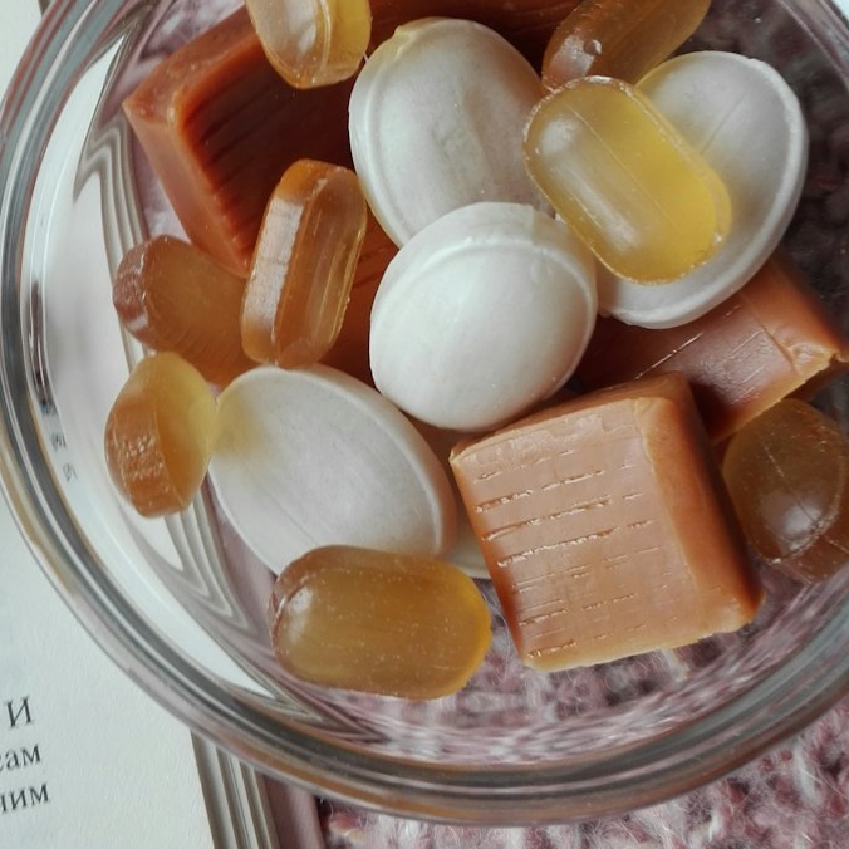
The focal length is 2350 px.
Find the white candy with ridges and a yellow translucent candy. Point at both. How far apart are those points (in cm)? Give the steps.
White candy with ridges: at (746, 167), depth ≈ 20.1 cm
Yellow translucent candy: at (379, 622), depth ≈ 19.4 cm
Offset in the image plane ≈ 4.9 cm
Depth offset = 20.1 − 19.4 = 0.7 cm
Straight-line distance = √(offset in the image plane² + depth offset²) = √(4.9² + 0.7²) = 4.9 cm
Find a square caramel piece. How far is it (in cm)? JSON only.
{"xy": [609, 525], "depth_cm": 19.6}
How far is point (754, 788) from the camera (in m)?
0.226
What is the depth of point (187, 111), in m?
0.204
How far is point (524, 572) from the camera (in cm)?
19.9
